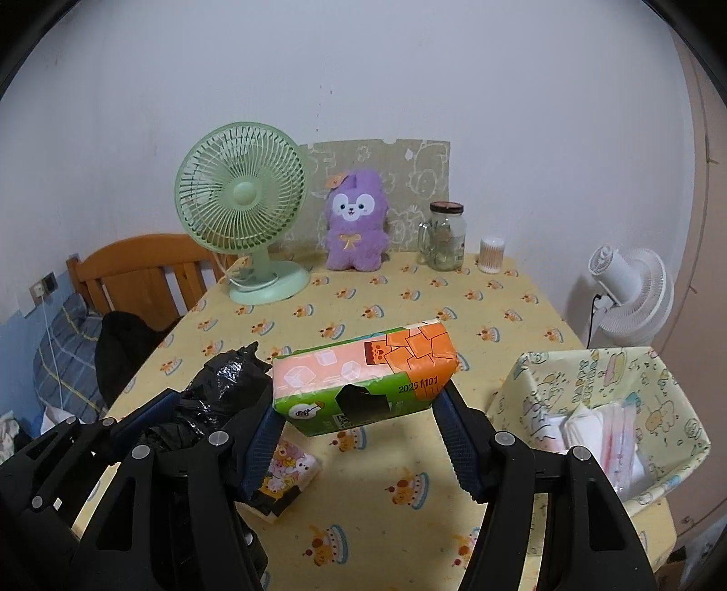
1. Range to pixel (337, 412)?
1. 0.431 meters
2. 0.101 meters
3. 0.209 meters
2.
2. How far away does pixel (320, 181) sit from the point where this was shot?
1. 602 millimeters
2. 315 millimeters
1.
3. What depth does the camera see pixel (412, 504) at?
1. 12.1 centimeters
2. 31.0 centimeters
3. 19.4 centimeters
3.
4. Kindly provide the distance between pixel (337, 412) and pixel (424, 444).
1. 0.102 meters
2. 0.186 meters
2.
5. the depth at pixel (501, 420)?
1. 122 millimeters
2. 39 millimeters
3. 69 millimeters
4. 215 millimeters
4.
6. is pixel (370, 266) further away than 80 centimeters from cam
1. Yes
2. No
2.
